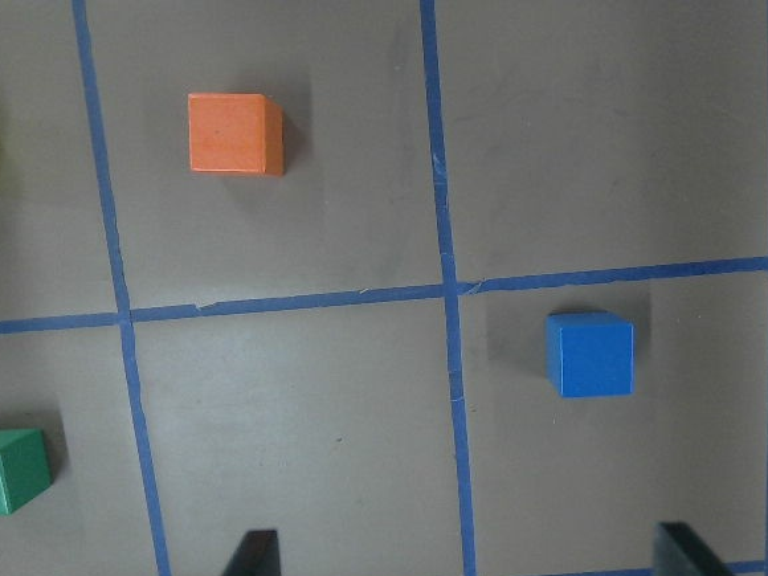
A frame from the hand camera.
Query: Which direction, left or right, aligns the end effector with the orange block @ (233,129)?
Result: Left
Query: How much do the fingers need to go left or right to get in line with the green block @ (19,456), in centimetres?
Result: Left: 30.8 centimetres
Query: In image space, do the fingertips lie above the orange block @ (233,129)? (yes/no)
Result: No
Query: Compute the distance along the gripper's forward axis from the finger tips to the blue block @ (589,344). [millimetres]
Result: 251 millimetres
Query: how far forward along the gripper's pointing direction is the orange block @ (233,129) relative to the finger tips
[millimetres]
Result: 250 millimetres
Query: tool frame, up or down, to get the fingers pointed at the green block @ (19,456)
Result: Down
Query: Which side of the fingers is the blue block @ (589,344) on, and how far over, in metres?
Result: Right: 0.102 metres
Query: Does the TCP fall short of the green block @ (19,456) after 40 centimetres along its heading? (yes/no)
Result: No
